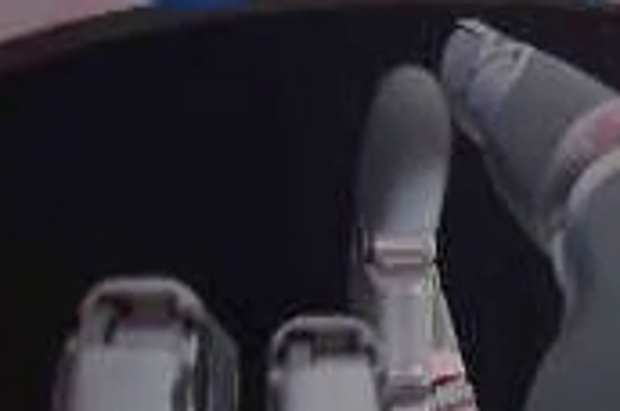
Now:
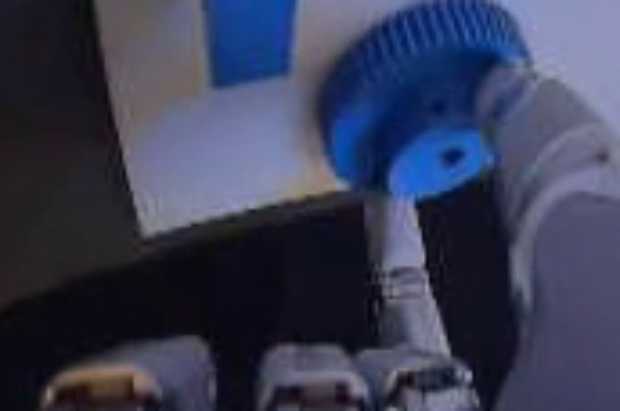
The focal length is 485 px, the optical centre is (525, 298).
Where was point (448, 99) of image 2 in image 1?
out of view
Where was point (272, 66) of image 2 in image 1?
out of view
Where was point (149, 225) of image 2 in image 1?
out of view
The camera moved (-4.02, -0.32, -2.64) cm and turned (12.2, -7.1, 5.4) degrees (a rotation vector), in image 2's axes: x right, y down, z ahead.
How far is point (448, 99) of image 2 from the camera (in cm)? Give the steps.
Match in image 1: out of view, so can't triangulate
Depth by eye ≈ 11.4 cm
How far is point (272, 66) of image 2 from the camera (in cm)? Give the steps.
Match in image 1: out of view, so can't triangulate
Depth by eye ≈ 6.3 cm
